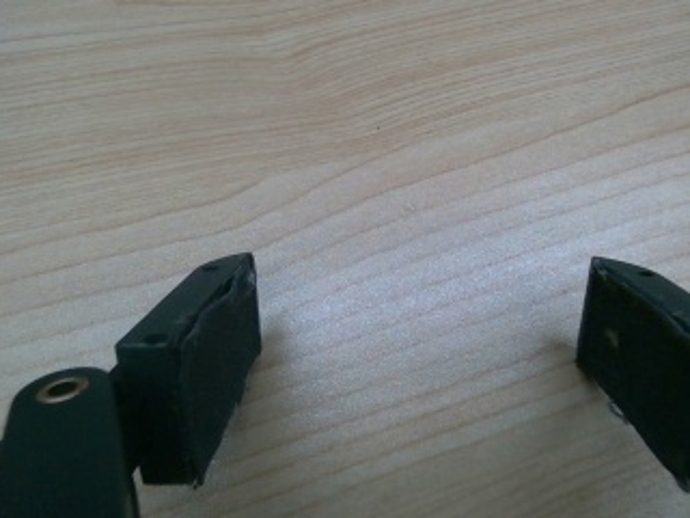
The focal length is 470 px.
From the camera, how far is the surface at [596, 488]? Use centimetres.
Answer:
Around 9.7 cm.
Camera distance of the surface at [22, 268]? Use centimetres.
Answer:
Around 12.5 cm.
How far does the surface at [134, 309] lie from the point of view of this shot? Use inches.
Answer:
Around 4.7 in.
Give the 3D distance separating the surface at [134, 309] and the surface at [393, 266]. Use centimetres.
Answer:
Around 6.6 cm.
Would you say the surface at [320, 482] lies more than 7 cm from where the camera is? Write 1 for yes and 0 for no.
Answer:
1
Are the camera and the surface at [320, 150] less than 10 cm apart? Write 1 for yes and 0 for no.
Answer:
0
